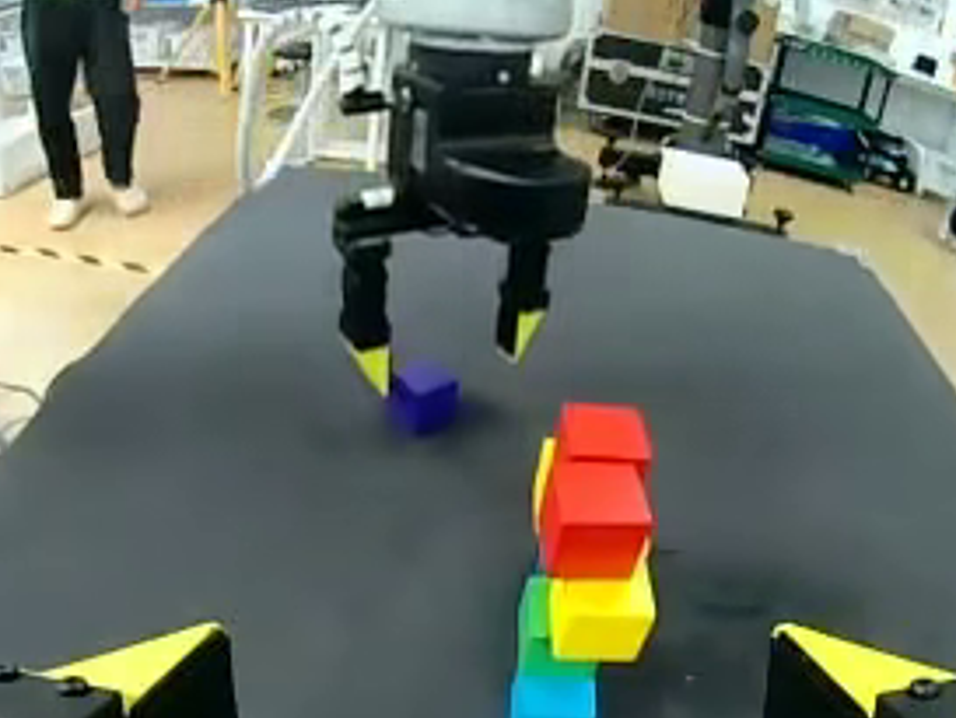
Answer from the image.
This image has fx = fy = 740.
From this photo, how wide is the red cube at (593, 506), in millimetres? Approx. 35 millimetres.
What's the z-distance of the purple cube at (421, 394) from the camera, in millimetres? Approx. 421 millimetres.
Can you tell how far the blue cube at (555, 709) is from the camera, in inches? Approx. 10.5 inches.
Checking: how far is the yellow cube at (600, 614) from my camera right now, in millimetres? Approx. 240 millimetres.
